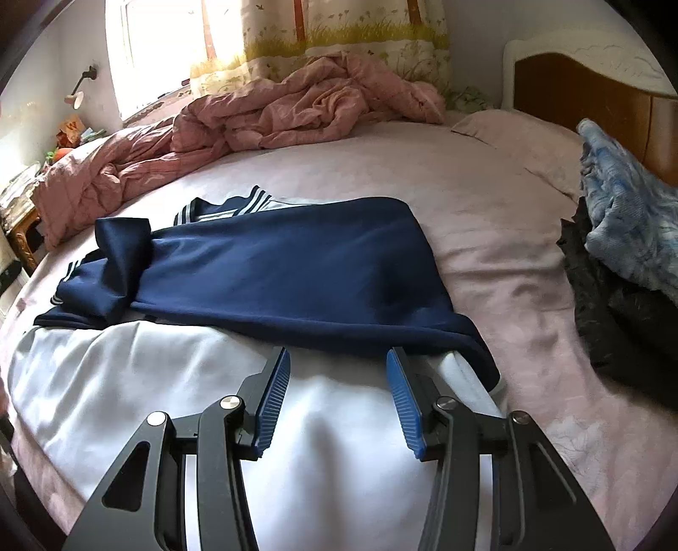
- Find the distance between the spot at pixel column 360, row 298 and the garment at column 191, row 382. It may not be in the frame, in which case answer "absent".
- Approx. 134 millimeters
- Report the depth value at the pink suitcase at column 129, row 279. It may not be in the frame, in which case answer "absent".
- absent
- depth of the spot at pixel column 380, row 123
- Approx. 666 millimeters
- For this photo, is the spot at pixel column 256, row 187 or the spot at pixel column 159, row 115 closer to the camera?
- The spot at pixel column 256, row 187
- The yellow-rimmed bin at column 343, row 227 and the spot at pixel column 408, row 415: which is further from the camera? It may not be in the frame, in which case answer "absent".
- absent
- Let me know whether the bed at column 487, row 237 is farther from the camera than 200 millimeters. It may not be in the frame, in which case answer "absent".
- Yes
